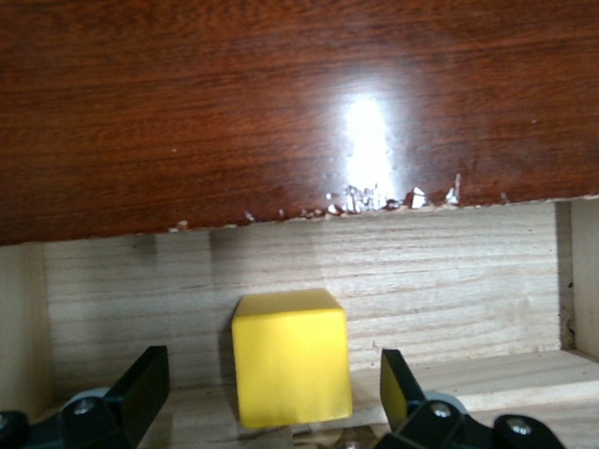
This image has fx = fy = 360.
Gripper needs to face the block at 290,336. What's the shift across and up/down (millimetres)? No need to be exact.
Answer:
The offset is 6 millimetres to the right and 13 millimetres up.
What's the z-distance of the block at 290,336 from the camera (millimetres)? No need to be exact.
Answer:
Roughly 155 millimetres from the viewpoint.
